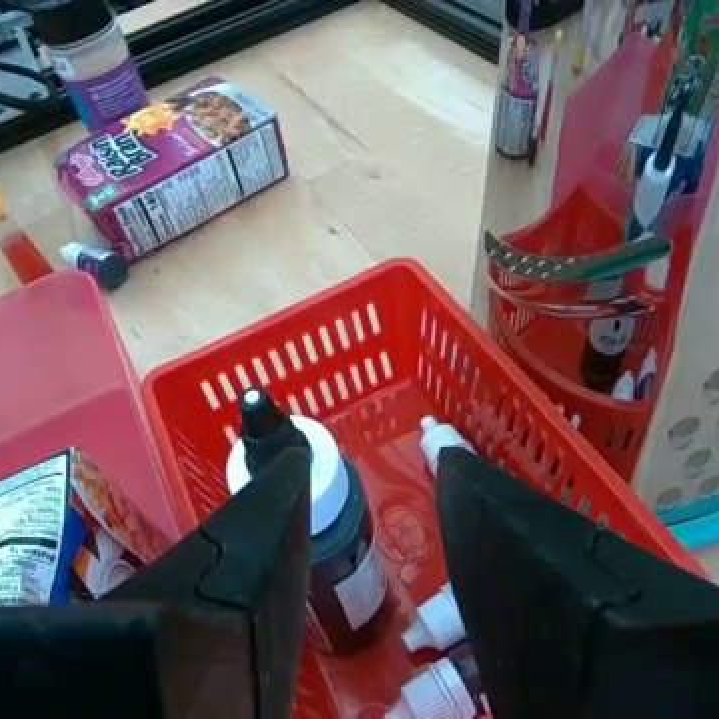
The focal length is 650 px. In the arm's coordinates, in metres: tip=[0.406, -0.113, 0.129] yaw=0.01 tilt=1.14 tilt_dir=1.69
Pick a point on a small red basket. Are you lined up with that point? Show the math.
Small red basket: at (326, 390)
Where the gripper would land if it went straight down: (423, 678)
Offset right in the picture ~ -0.027 m
Offset up in the picture ~ 0.115 m
Picture right, in the arm's axes = (cos(yaw), sin(yaw)) = (cos(0.01), sin(0.01)) = (1.000, 0.010)
Picture up, in the arm's axes = (-sin(yaw), cos(yaw)) = (-0.010, 1.000)
Move = offset right * picture right + offset up * picture up = -0.027 * (1.000, 0.010) + 0.115 * (-0.010, 1.000) = (-0.028, 0.115) m
Target = tip + move = (0.406, -0.113) + (-0.028, 0.115) = (0.378, 0.002) m
Length of the move = sqrt((-0.028)**2 + 0.115**2) = 0.118 m
Lined up (within 0.02 m)? 0.118 >= 0.02, so no
